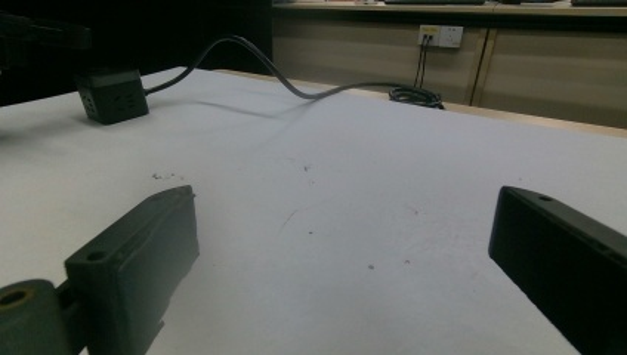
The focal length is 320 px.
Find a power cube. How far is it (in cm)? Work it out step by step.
Location: (111, 95)
Edge pixels: (82, 103), (142, 86)
Span in pixels = √((142 - 82)² + (103 - 86)²) = 62 px
True span ≈ 7.3 cm
Depth = focal length · true span / span in pixels = 320 · 7.3 / 62 = 37.7 cm
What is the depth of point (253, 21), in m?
1.33
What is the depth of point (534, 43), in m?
1.20
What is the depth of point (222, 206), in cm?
24.0
